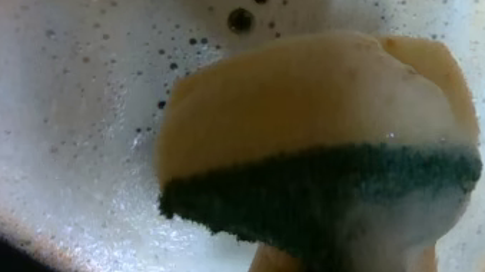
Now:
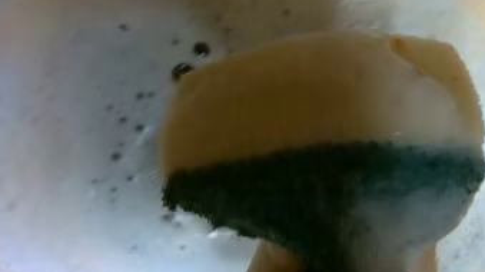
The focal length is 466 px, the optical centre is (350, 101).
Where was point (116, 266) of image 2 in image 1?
[151, 222]
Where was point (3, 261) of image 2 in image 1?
[39, 208]
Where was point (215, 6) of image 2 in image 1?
out of view
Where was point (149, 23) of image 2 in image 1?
out of view
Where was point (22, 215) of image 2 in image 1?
[64, 160]
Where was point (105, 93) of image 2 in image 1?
[162, 33]
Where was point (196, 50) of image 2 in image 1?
out of view
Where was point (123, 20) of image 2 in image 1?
out of view
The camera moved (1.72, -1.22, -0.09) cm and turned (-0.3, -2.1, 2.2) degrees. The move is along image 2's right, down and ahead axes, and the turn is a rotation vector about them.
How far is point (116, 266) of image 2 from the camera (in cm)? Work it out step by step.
In image 1: (151, 222)
Lens distortion: small
Without the rotation = (151, 222) rotated by (0.3, 2.1, -2.2) degrees = (176, 225)
Shift in x = 176 - 116 = 60 px
Pixels from centre = 176 - 350 = -174 px
Depth = (focal length * move right - pixels from centre * move ahead) / shift = (466 * 1.72 - (-174) * (-0.09)) / 60 = (801.52 - 15.66) / 60 = 785.86 / 60 = 13.1 cm
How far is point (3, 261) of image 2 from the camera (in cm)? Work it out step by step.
In image 1: (39, 208)
Lens distortion: too large to triangulate
Depth ≈ 11.7 cm
